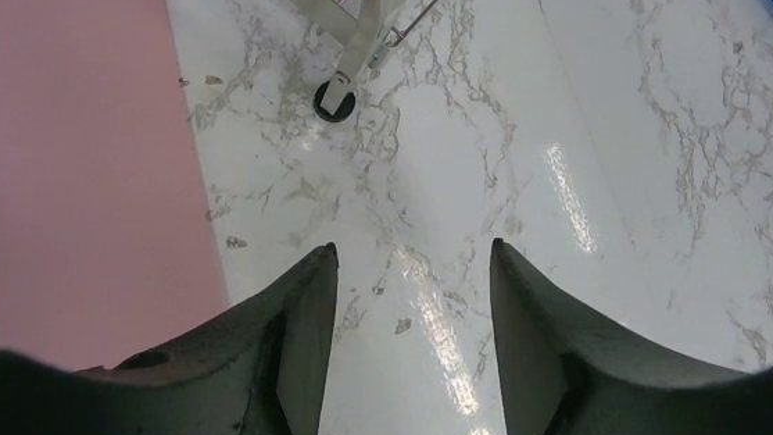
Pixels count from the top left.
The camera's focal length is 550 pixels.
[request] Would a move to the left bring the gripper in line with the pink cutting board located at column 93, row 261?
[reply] yes
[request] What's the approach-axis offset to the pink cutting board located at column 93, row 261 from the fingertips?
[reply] 60 millimeters or so.
